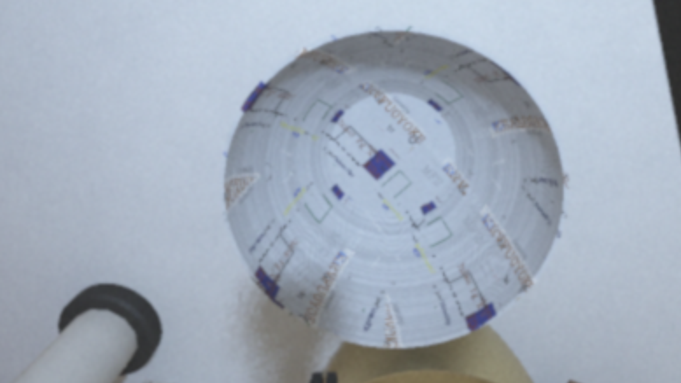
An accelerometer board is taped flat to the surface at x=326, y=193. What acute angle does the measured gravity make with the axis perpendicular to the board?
47°
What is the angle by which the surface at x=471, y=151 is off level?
48°
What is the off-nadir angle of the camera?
23°
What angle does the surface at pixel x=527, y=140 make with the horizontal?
66°
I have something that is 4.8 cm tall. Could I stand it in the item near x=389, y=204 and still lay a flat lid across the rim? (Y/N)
Y
